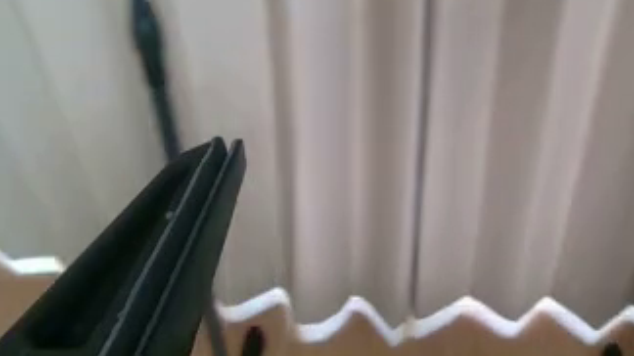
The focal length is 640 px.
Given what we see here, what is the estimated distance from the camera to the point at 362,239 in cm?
131.9

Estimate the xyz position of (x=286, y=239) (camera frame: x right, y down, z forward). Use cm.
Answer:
(-5.4, 12.5, 133.7)

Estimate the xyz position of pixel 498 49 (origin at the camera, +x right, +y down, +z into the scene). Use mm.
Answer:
(291, -206, 998)

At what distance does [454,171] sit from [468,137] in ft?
0.235

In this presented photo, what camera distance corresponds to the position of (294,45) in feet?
3.419

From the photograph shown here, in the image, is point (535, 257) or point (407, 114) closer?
point (407, 114)

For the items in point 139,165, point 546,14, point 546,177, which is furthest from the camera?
point 139,165

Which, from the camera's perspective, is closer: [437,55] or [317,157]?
[437,55]

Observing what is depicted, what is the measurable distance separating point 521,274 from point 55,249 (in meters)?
1.065

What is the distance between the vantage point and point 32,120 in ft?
4.320

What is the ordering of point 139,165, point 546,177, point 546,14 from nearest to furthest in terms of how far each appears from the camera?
point 546,14 → point 546,177 → point 139,165

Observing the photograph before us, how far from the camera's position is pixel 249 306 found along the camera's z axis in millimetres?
1496

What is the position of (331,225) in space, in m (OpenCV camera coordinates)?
(0.035, 0.094, 1.282)

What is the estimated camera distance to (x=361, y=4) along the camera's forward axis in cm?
99.9

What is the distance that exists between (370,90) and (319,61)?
3.83 inches

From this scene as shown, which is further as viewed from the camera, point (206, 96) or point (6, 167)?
point (6, 167)

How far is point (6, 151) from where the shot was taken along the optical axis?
4.588ft

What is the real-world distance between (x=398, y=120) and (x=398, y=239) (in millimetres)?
266

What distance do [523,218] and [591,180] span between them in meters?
0.151

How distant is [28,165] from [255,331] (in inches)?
22.57

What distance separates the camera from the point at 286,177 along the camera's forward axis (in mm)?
1219

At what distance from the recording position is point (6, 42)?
1197 mm

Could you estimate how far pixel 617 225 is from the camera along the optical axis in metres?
1.162
